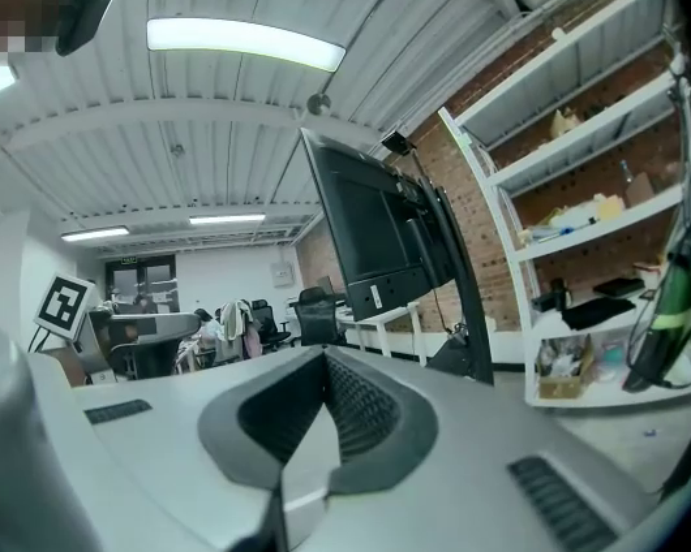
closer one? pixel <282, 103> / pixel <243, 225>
pixel <282, 103>

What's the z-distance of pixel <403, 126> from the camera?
1.69 m

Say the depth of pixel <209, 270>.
3.97 m

